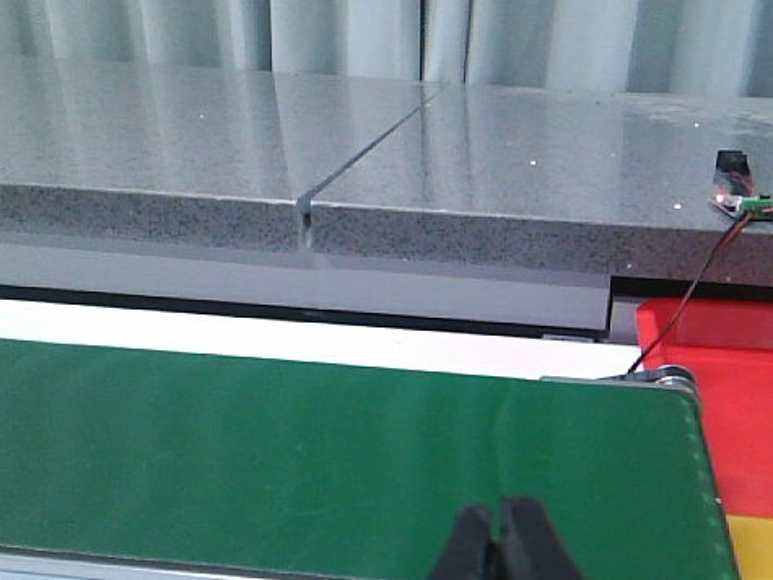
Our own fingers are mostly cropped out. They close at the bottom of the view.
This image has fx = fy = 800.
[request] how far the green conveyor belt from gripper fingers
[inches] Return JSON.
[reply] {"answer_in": 10.4}
